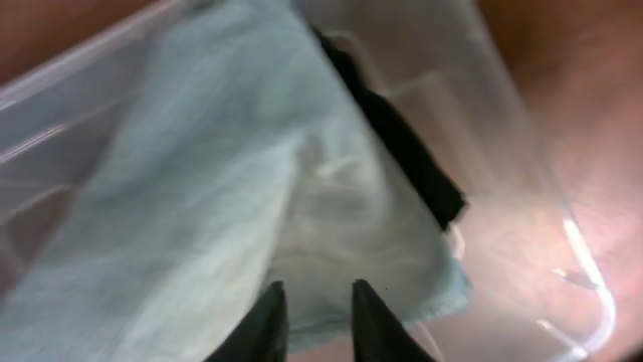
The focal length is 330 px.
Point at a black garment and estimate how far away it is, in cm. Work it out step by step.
Location: (402, 151)
Edges: (376, 132), (400, 115)
Span in the image = √((400 - 376)² + (132 - 115)²) = 29 px
Actual span ≈ 2.2 cm
Depth = focal length · actual span / span in the image = 330 · 2.2 / 29 = 25.0 cm
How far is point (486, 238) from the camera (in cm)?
32.2
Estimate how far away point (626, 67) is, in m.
0.320
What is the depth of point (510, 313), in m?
0.332
